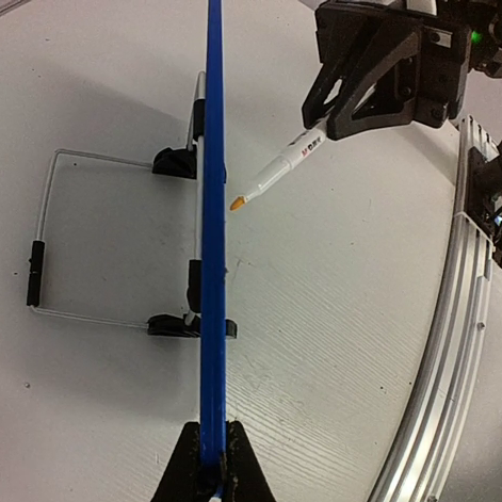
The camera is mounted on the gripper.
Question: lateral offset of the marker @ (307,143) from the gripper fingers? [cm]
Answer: 4.3 cm to the right, approximately.

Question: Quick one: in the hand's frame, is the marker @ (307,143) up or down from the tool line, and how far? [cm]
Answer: It's 6.1 cm up in the gripper's frame.

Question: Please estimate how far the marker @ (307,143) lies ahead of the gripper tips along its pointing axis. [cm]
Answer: About 11.1 cm, forward only.

